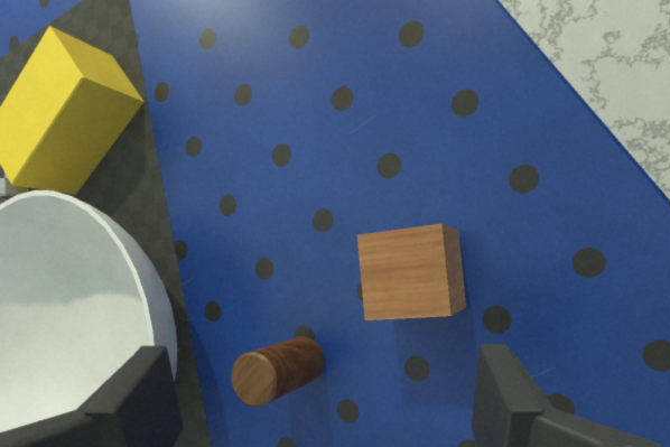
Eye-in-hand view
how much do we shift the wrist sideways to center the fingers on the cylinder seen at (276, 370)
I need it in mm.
Left 33 millimeters
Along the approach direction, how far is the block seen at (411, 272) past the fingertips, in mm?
95 millimeters
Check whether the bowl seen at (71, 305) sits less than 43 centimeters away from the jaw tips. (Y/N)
Y
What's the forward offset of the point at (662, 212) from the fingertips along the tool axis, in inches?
4.0 inches
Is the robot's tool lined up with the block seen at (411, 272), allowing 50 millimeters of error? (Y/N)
Y
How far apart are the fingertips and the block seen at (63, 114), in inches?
11.1 inches
